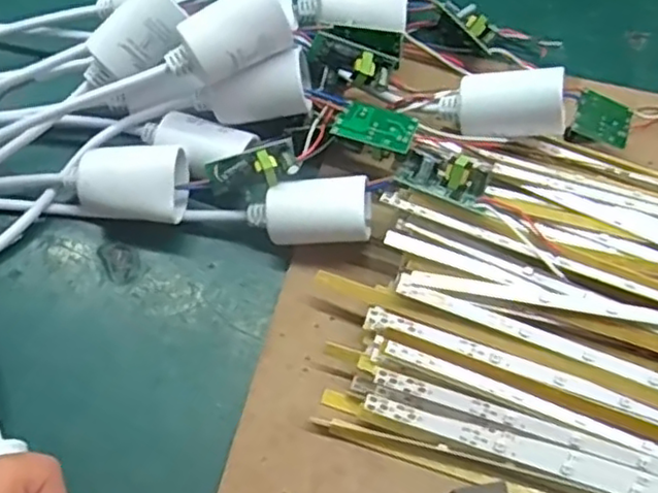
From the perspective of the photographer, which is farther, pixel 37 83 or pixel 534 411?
pixel 37 83

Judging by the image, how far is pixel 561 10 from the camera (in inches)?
15.18

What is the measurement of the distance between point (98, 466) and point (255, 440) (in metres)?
0.059

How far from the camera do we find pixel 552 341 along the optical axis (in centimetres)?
26.3

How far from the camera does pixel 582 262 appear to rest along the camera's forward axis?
0.267 metres

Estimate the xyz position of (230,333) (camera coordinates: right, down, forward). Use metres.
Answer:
(-0.042, 0.037, 0.289)

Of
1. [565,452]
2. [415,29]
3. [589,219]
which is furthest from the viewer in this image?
[415,29]

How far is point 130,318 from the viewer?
0.291 metres

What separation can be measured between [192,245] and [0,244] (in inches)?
3.32

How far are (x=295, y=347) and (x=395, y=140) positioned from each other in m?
0.099

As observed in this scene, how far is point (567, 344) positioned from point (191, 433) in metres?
0.151

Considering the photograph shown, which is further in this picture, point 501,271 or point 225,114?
point 225,114

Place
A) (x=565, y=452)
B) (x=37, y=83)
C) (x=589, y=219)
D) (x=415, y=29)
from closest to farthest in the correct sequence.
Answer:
(x=565, y=452) < (x=589, y=219) < (x=37, y=83) < (x=415, y=29)

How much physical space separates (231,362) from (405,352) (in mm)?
74

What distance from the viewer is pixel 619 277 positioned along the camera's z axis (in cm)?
26.4

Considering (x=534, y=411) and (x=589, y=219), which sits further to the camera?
(x=589, y=219)

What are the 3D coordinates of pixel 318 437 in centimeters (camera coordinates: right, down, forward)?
(-0.4, 7.5, 26.6)

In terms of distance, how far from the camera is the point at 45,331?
0.937ft

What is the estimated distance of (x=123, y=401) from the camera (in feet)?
0.888

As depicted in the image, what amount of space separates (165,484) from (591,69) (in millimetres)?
289

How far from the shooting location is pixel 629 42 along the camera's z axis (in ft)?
1.217

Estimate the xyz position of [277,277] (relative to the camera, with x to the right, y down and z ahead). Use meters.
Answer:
(-0.023, 0.014, 0.302)

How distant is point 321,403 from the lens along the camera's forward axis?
0.893 ft
